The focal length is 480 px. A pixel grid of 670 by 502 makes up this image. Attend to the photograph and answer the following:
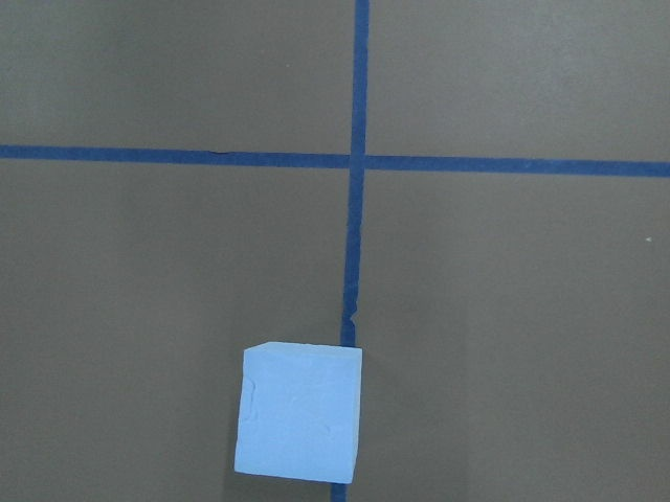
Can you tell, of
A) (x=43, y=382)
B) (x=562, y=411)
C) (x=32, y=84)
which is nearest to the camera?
(x=562, y=411)

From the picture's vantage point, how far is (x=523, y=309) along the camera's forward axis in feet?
0.989

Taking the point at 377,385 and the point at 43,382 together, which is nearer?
the point at 377,385

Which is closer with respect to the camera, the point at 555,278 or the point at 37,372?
the point at 555,278

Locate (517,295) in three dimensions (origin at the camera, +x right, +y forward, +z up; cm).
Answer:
(11.4, 30.3, -2.9)

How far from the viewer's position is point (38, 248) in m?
0.343

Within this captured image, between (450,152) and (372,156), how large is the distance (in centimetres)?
5.2

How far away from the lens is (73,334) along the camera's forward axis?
1.092ft

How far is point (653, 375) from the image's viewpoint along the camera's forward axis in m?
0.288

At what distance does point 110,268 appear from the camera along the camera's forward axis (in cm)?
33.5

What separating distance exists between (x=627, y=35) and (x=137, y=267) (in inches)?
14.24

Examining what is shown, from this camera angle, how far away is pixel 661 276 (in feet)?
0.965

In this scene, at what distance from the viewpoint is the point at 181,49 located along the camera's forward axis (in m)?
0.348

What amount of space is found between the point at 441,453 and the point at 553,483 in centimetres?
6.7

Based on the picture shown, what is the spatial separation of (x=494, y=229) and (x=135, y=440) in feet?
0.896

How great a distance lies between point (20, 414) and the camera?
331 mm

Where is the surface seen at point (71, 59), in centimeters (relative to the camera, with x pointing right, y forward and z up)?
(-19.6, 35.7, 14.1)

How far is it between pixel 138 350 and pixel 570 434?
11.01 inches

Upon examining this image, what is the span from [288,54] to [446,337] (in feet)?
0.724

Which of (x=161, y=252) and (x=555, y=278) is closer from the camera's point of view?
(x=555, y=278)

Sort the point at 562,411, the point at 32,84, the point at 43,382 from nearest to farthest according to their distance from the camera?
the point at 562,411
the point at 43,382
the point at 32,84

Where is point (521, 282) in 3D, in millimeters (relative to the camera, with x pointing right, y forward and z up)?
(117, 303, -21)

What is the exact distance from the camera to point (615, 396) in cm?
28.9
